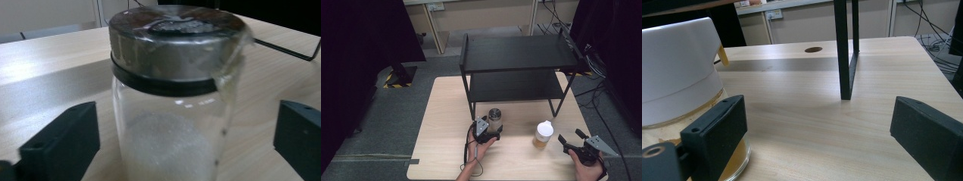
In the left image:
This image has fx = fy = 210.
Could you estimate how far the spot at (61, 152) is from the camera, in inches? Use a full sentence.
The spot at (61, 152) lies at roughly 2.7 inches from the camera.

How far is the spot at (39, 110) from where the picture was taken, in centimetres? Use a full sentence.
The spot at (39, 110) lies at roughly 27.2 centimetres from the camera.

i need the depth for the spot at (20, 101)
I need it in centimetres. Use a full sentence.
The range from the camera to the spot at (20, 101) is 28.9 centimetres.

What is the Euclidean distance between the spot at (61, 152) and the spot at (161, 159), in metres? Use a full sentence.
In the real scene, the spot at (61, 152) and the spot at (161, 159) are separated by 0.067 metres, point to point.

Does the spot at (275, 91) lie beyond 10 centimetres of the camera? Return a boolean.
True

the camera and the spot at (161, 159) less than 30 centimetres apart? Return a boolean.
True

